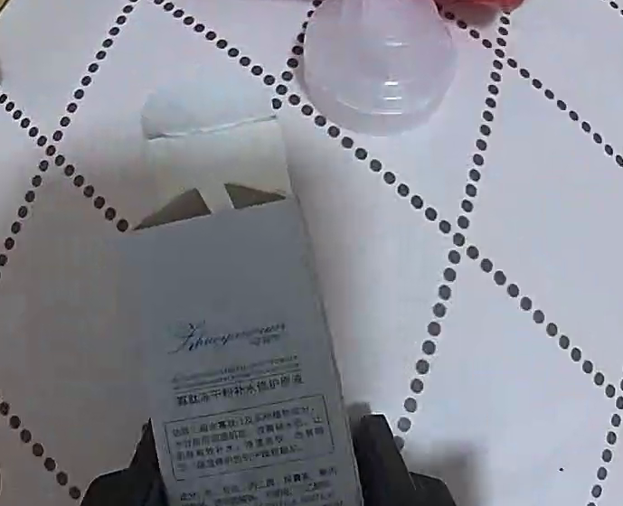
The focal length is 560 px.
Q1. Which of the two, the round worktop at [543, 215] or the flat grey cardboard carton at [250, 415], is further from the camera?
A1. The round worktop

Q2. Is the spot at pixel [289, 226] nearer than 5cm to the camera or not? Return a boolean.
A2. False

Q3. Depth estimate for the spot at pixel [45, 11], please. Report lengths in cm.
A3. About 15.9cm

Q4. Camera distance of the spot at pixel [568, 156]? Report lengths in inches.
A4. About 5.7in

